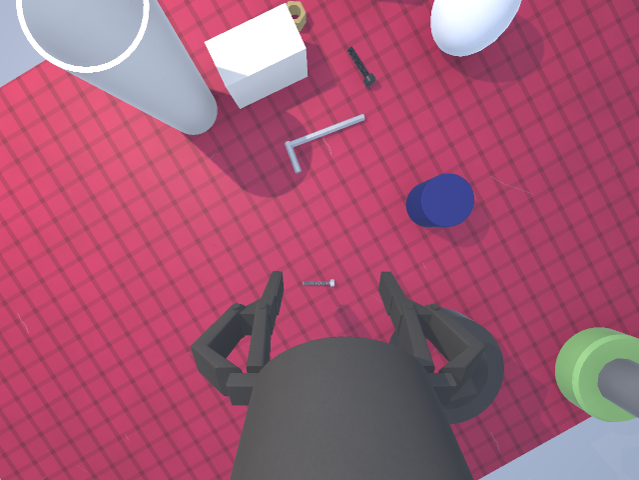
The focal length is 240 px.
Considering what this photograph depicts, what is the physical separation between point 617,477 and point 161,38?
71.40 inches

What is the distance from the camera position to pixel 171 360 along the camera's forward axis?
0.25m

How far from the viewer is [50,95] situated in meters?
0.23

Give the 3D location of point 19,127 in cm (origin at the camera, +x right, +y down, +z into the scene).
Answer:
(-29.9, -11.2, 23.4)

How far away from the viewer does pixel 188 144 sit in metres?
0.24

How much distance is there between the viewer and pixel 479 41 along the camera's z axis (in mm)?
197

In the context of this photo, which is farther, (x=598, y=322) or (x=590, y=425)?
(x=590, y=425)

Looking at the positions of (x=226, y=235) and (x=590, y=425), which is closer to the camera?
(x=226, y=235)

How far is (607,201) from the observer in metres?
0.24

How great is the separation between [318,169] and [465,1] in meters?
0.17

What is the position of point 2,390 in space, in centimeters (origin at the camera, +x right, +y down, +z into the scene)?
(-33.2, 15.7, 24.6)

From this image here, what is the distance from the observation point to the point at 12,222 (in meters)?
0.24

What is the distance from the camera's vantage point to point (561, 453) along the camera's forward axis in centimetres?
91.4

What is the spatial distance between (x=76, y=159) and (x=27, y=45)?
1145 mm

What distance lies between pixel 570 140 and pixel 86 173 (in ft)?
1.61

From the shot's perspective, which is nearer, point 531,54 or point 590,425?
point 531,54

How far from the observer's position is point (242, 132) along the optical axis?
237mm
